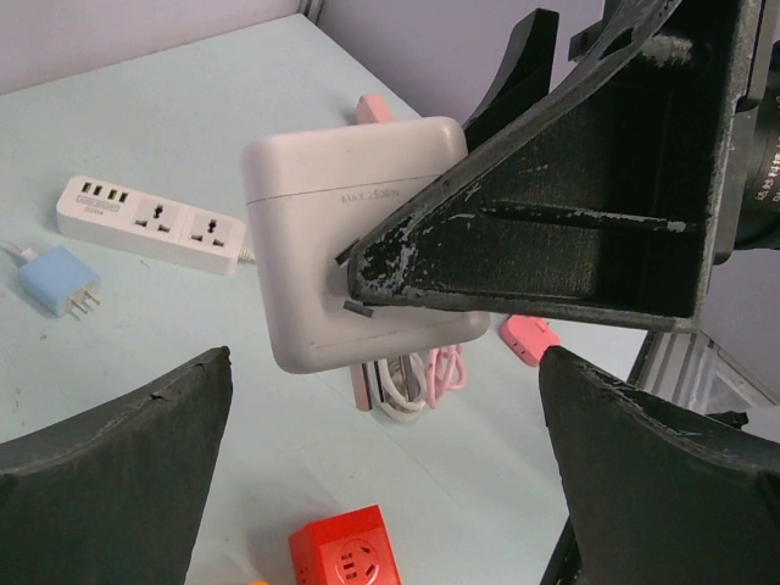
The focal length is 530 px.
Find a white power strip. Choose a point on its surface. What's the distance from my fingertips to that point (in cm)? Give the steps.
Where the fingertips would meet: pixel (384, 360), depth ~ 14.9 cm
White power strip: pixel (115, 216), depth ~ 46.7 cm
Forward = object depth - fingertip depth = 46.7 - 14.9 = 31.8 cm
Right of the fingertips ~ -24.5 cm
Down from the fingertips ~ -8.8 cm
Total distance = sqrt(forward**2 + right**2 + down**2) = sqrt(31.8**2 + (-24.5)**2 + (-8.8)**2) = 41.1 cm
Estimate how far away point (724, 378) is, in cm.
74.4
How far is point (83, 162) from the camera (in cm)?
51.8
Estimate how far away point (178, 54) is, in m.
0.657
